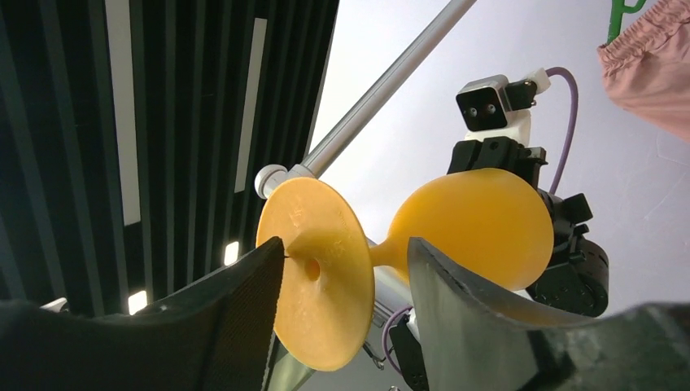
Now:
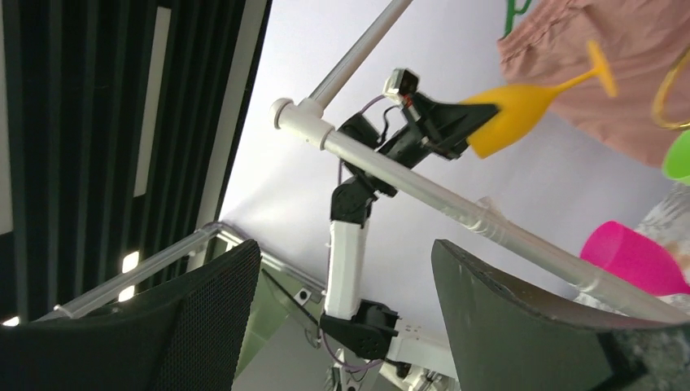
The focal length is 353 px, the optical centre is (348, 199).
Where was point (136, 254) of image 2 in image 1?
[236, 244]
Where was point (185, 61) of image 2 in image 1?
[279, 67]
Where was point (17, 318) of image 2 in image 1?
[144, 292]
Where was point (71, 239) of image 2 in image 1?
[183, 229]
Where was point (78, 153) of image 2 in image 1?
[188, 155]
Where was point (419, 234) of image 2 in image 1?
hidden
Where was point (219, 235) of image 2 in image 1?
hidden
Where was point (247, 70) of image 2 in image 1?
hidden
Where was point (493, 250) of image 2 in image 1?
hidden
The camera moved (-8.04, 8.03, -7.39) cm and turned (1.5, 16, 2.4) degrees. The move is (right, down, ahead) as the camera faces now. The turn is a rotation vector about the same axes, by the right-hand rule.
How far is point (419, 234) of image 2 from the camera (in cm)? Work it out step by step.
In image 1: hidden, so can't triangulate
Estimated depth ≈ 88.5 cm
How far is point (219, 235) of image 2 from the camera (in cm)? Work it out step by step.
In image 1: hidden, so can't triangulate
Estimated depth ≈ 106.8 cm
